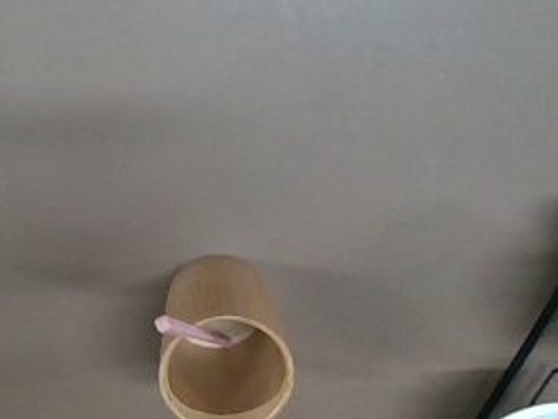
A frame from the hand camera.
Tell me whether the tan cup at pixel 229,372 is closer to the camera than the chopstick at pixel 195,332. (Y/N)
N
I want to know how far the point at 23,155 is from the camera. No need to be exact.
Seen from the camera, the point at 23,155 lies at a depth of 0.53 metres.
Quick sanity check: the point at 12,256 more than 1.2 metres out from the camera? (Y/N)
N
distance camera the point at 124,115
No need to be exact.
From the viewpoint of this photo, the point at 124,115 is 0.53 metres away.
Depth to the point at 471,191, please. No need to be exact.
From the viewpoint of this photo, the point at 471,191 is 0.58 metres away.
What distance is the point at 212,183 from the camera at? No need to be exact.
The point at 212,183 lies at roughly 0.55 metres from the camera.
